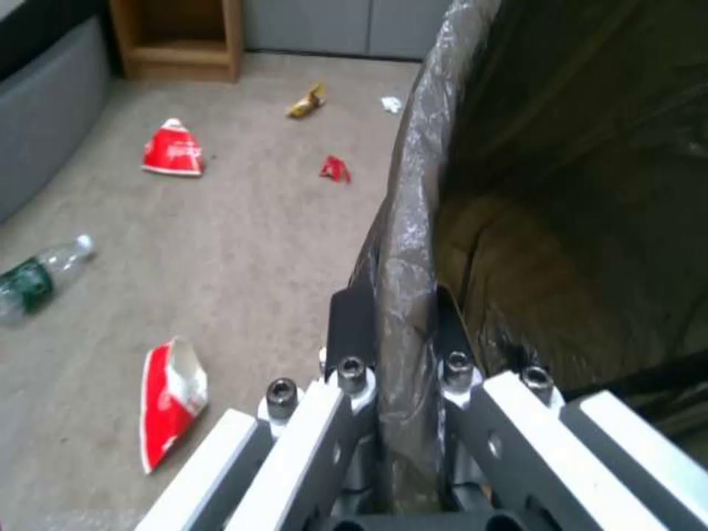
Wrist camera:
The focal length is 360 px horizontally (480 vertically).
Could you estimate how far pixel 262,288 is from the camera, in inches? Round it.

27 in

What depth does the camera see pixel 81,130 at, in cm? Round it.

97 cm

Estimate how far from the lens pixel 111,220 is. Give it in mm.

766 mm

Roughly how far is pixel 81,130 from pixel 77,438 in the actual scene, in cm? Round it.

76 cm

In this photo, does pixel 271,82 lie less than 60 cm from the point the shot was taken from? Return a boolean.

False

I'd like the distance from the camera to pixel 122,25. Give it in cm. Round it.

121 cm

